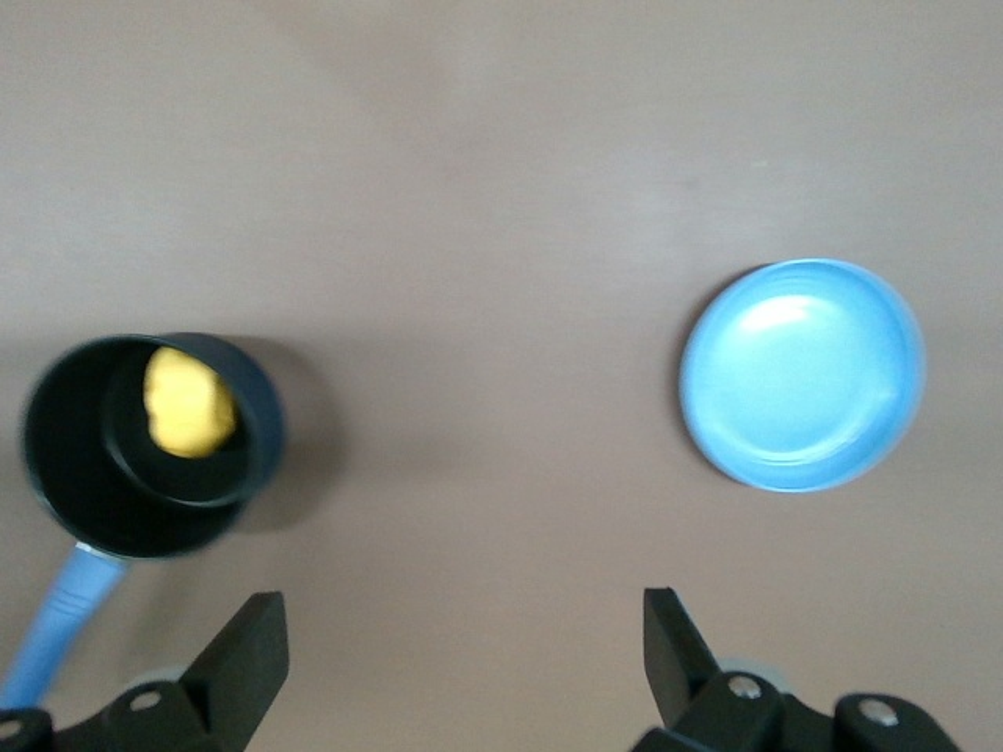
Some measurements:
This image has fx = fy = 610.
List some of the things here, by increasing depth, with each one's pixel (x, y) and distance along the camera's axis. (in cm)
- yellow object: [191, 412]; 46.9 cm
- black pot: [91, 458]; 49.1 cm
- blue plate: [806, 375]; 51.5 cm

